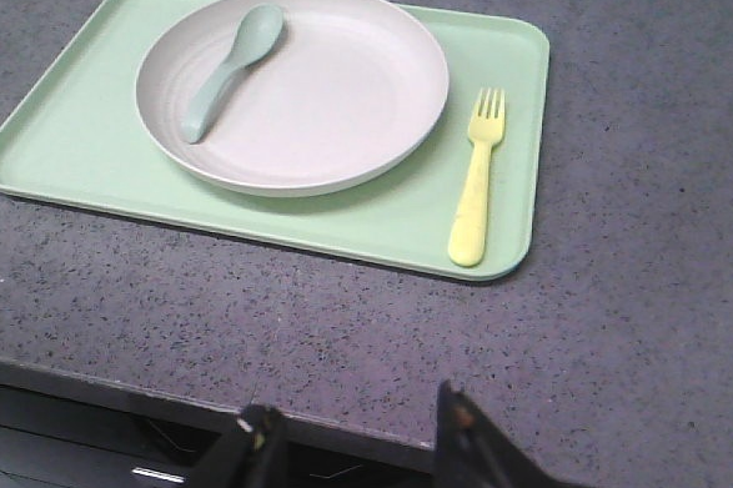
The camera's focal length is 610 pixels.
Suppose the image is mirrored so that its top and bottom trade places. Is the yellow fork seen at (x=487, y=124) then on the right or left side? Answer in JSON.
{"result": "right"}

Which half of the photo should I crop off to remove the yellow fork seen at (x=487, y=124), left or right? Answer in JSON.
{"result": "right"}

